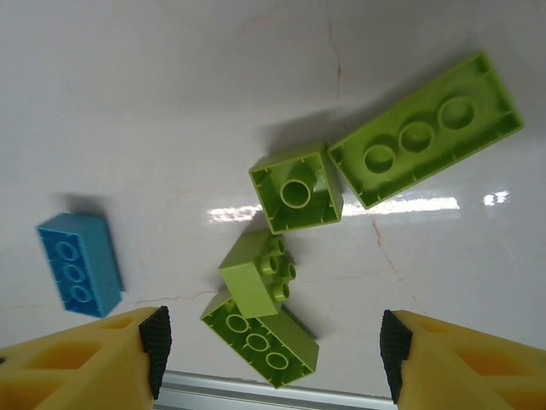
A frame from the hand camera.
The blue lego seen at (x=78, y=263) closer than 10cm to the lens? no
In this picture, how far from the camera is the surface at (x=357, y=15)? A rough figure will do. approx. 13cm
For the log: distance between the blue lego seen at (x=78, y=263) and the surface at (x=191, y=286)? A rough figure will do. approx. 7cm
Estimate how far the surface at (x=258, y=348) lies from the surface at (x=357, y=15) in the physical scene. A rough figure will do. approx. 17cm
